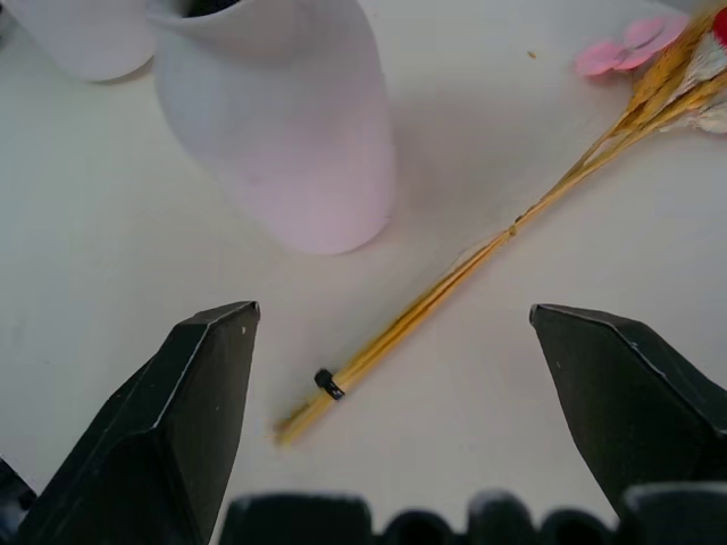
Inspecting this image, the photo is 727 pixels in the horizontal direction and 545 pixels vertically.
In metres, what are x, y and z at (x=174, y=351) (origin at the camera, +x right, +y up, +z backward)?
(-0.028, -0.012, -0.069)

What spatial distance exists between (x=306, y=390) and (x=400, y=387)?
1.80 inches

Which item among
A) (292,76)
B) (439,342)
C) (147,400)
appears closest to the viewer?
(147,400)

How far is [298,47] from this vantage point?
12.5cm

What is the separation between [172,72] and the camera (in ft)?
0.439

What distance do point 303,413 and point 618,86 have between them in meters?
0.243

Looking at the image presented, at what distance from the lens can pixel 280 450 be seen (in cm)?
21.1

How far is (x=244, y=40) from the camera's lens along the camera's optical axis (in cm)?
11.7

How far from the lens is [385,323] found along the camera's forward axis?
0.222 meters

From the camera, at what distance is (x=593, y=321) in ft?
0.257

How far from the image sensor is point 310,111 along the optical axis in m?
0.136

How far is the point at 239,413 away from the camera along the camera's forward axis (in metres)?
0.089

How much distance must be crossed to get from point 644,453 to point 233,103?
0.126 metres

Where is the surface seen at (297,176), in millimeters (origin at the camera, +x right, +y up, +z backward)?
(-20, 32, -151)

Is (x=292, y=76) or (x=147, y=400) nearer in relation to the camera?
(x=147, y=400)

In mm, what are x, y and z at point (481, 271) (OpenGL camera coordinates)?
(62, 0, -223)

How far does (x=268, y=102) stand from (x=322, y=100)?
17mm

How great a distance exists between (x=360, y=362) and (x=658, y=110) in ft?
0.623

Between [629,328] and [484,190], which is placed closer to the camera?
[629,328]

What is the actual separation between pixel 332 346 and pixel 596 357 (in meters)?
0.156

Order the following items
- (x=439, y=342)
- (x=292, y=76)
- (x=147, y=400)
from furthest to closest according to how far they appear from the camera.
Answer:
1. (x=439, y=342)
2. (x=292, y=76)
3. (x=147, y=400)

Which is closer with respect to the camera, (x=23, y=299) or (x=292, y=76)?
(x=292, y=76)

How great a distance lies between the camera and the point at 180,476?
0.200 feet
